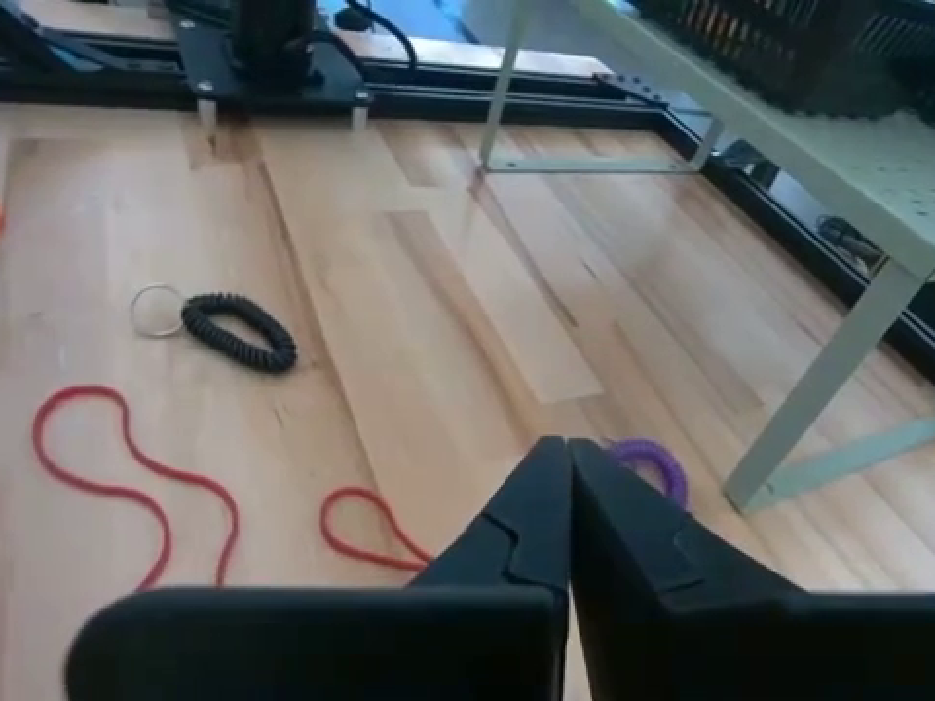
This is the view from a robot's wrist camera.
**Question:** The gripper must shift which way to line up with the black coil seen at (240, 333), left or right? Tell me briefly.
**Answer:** The black coil seen at (240, 333) lies to the gripper's left.

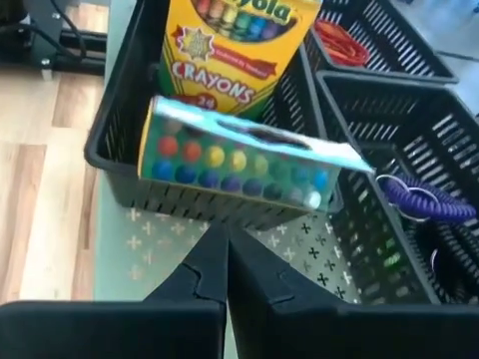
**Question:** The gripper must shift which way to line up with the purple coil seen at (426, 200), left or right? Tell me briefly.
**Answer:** The purple coil seen at (426, 200) lies to the gripper's right.

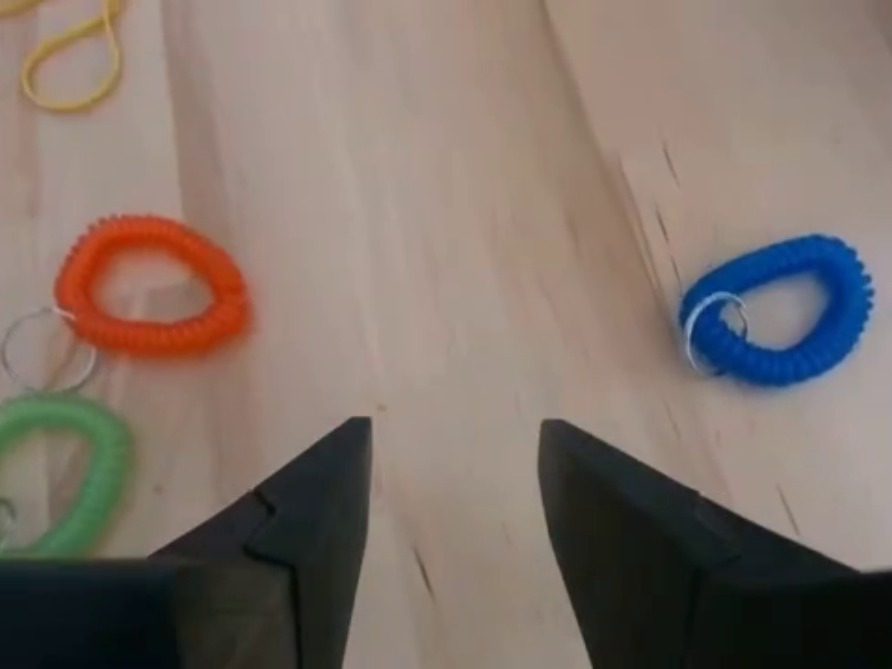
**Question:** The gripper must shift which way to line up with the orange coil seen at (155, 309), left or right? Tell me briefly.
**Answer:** The orange coil seen at (155, 309) lies to the gripper's left.

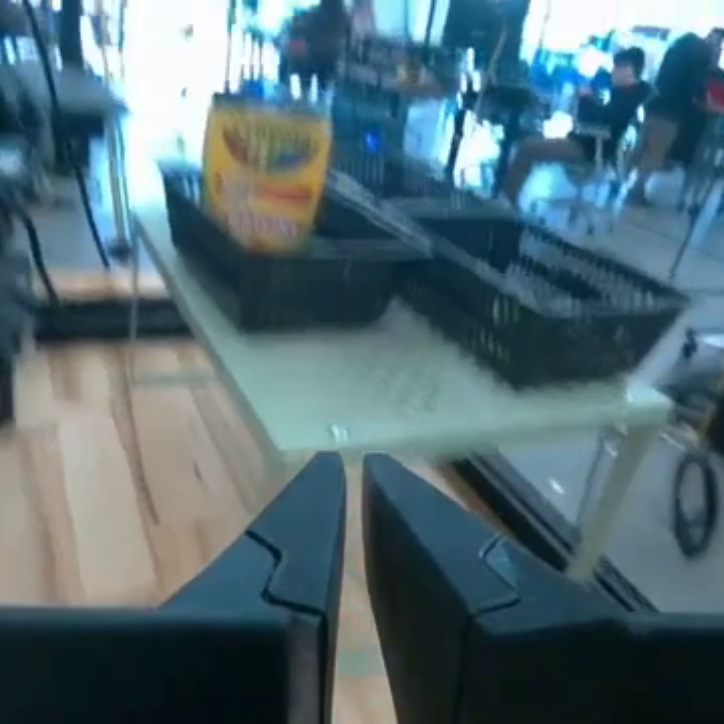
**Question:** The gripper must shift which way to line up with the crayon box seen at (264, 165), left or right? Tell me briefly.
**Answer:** The crayon box seen at (264, 165) lies to the gripper's left.

